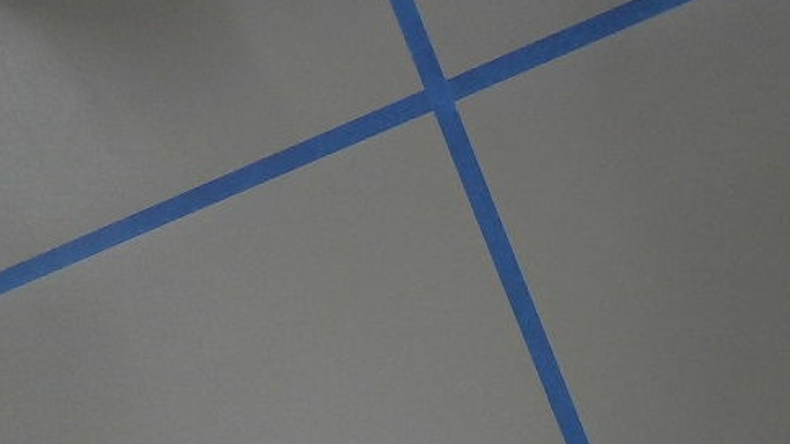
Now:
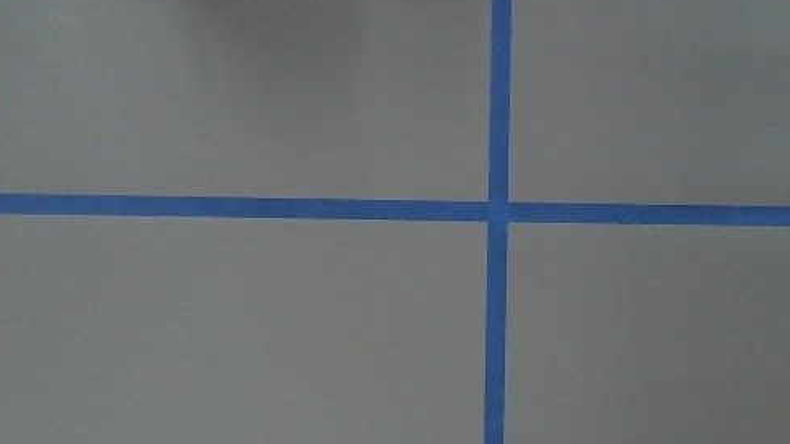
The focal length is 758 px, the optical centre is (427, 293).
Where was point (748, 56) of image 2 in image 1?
out of view
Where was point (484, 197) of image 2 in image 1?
[419, 86]
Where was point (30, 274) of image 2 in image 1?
[21, 353]
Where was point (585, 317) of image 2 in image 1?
[576, 166]
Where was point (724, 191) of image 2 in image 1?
out of view
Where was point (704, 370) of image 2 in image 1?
[727, 167]
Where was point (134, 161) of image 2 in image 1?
[65, 203]
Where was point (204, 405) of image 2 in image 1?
[236, 411]
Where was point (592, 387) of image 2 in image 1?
[613, 236]
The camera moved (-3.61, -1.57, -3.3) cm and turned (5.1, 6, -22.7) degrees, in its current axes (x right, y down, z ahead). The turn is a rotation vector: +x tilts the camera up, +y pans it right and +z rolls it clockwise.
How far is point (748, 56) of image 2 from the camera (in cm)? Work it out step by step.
In image 1: out of view, so can't triangulate
Depth by eye ≈ 37.4 cm
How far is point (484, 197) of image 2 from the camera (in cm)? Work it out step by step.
In image 1: (419, 86)
Lens distortion: small
Without the rotation = (419, 86) rotated by (-5.1, -6, 22.7) degrees = (408, 152)
Disparity in x = 408 − 484 = -76 px
Pixels from centre = 408 − 427 = -19 px
Depth = (focal length × move right − pixels from centre × move ahead) ÷ disparity = (758 × (-3.61) − (-19) × (-3.3)) ÷ (-76) = (-2736.38 − 62.7) ÷ (-76) = -2799.08 ÷ (-76) = 36.8 cm
